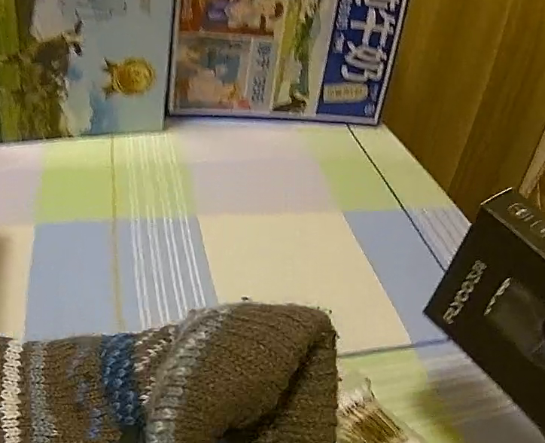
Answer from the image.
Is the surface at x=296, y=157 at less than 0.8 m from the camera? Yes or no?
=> Yes
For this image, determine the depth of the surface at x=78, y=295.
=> Roughly 40.3 cm
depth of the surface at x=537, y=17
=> Roughly 84.9 cm
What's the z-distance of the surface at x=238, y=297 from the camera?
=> Roughly 43.4 cm
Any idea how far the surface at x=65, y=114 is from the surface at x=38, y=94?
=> Roughly 3.8 cm
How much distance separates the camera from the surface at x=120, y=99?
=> Roughly 58.0 cm
